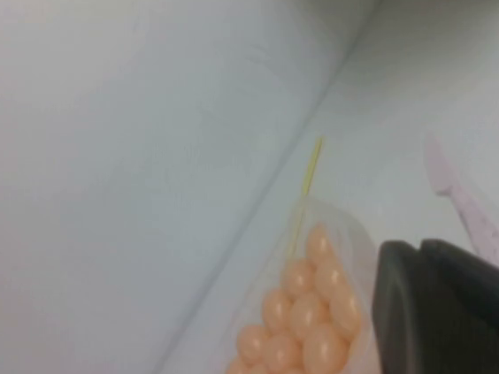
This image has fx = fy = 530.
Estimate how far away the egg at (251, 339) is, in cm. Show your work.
Actual size ≈ 3.8 cm
Opposite edges: (243, 360), (258, 325)
Apparent size = √((258 - 243)² + (360 - 325)²) = 38 px
Distance = focal length · actual size / apparent size = 530 · 3.8 / 38 = 53.0 cm
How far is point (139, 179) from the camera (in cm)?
66.0
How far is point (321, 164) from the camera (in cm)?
64.2
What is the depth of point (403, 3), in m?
0.594
